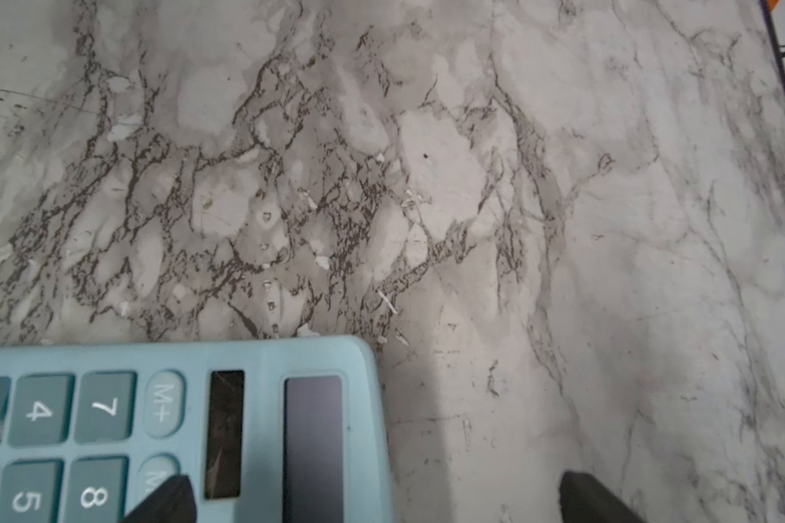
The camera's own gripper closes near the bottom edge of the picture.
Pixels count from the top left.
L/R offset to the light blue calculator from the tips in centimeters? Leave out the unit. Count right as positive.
-9.6
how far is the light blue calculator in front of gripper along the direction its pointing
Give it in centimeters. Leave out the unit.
1.4
